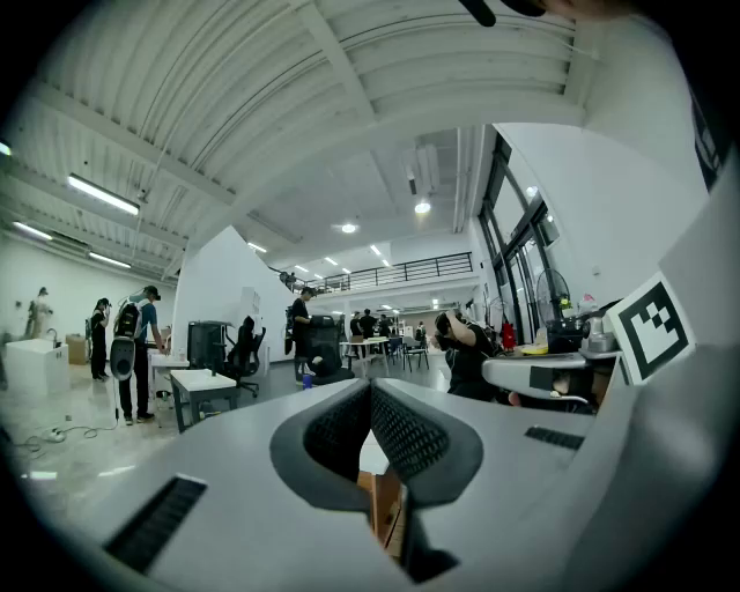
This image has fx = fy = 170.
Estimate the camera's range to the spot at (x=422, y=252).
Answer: 7.19 m
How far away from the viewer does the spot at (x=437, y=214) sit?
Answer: 6.65 m
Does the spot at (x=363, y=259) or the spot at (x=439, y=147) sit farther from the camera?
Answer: the spot at (x=363, y=259)
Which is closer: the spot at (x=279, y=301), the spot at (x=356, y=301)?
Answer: the spot at (x=279, y=301)
